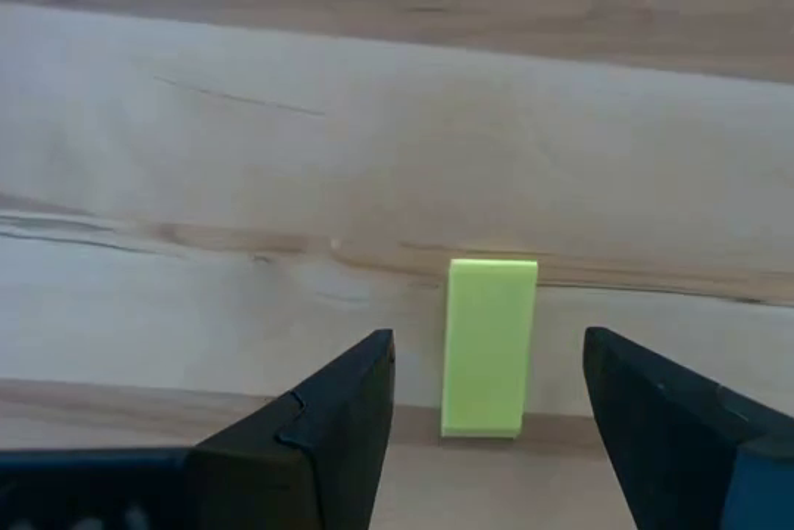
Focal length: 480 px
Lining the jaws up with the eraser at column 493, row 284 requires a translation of 0.0 inches left and 0.5 inches up.
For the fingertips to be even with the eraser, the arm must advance 0.4 inches.
